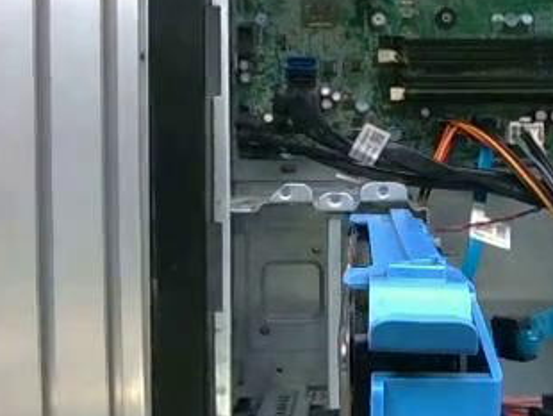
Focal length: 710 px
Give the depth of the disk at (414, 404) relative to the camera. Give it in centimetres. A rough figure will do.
11 centimetres

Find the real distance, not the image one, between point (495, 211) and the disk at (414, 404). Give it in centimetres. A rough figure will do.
26 centimetres

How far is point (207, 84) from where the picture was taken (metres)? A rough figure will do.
0.25 metres

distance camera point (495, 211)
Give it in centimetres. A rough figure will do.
35 centimetres

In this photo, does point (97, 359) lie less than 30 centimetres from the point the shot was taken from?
no

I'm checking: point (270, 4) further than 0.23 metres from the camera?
yes

